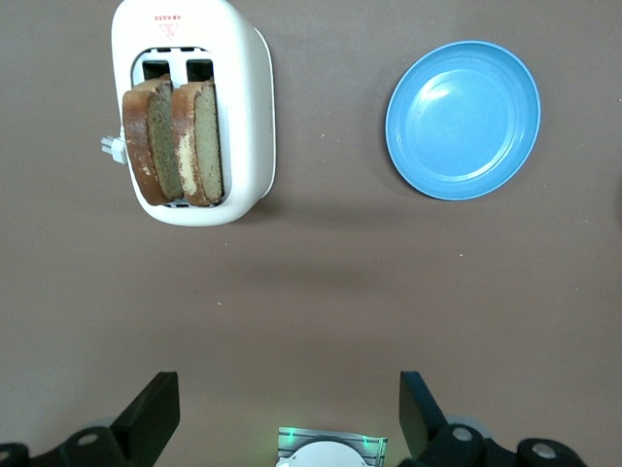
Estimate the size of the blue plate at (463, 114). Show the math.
Real size ≈ 19.7 cm
Edge pixels: (463, 42), (463, 198)
Size in the image = 198 − 42 = 156 px
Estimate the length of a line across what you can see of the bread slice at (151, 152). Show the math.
Real size ≈ 10.7 cm
Edge pixels: (145, 81), (157, 205)
Size in the image = √((157 − 145)² + (205 − 81)²) = 125 px
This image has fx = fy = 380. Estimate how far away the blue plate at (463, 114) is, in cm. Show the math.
Distance from the camera = focal length × real size / size in the image = 380 × 19.7 / 156 = 48.0 cm
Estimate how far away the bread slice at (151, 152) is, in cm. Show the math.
Distance from the camera = focal length × real size / size in the image = 380 × 10.7 / 125 = 32.5 cm
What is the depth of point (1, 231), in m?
0.574
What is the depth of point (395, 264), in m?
0.571
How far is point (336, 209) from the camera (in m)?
0.548
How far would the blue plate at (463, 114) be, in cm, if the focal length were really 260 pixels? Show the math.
Distance from the camera = focal length × real size / size in the image = 260 × 19.7 / 156 = 32.8 cm
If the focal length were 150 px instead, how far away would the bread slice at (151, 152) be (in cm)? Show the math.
Distance from the camera = focal length × real size / size in the image = 150 × 10.7 / 125 = 12.8 cm
